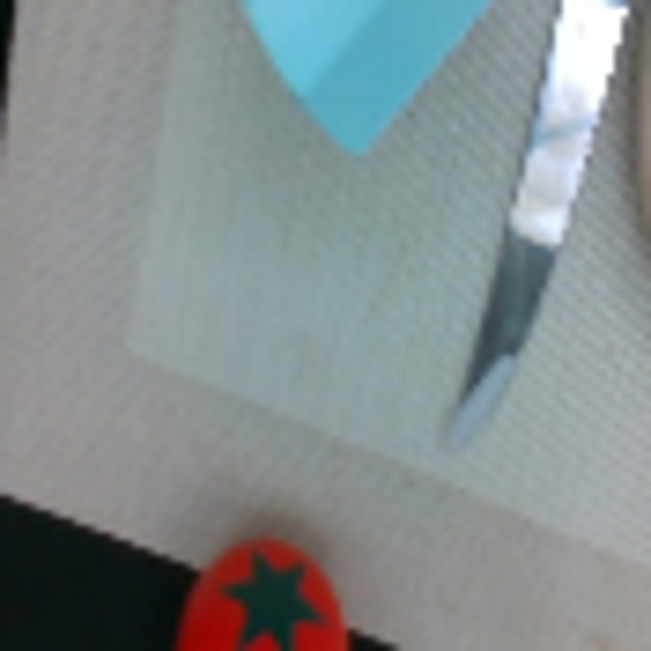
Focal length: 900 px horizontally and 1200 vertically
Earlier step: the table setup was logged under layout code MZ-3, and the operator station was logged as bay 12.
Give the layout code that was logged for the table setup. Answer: The table setup was logged under layout code MZ-3.
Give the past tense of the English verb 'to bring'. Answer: Brought
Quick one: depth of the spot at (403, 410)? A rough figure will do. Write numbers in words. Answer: twenty-seven centimetres
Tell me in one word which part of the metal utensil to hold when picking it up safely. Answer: Handle
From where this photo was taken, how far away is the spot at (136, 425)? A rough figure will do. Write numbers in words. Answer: twenty-seven centimetres
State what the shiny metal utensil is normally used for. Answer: Cutting or spreading food
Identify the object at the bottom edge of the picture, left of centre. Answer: It is a rounded red object with a dark green star shape on it, resembling a tomato.
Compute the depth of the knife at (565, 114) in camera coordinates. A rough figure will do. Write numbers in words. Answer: twenty-three centimetres
